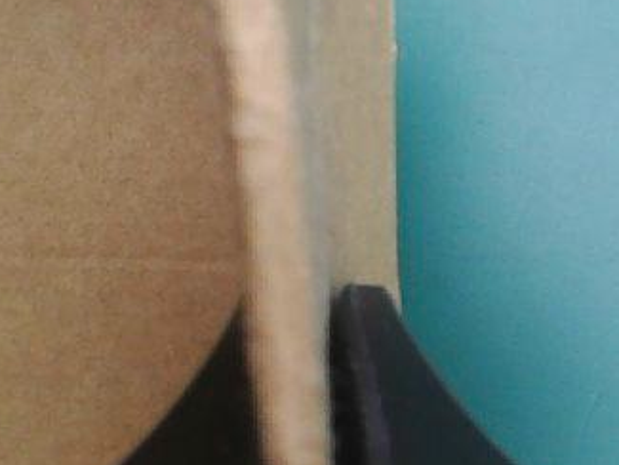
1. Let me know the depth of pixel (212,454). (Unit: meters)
approx. 0.084 meters
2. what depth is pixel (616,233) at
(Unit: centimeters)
approx. 26.6 centimeters
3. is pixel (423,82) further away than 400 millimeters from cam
no
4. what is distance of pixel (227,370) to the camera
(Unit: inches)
approx. 3.9 inches
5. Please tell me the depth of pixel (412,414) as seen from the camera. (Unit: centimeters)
approx. 9.1 centimeters
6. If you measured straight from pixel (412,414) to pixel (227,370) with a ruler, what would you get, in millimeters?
approx. 19 millimeters
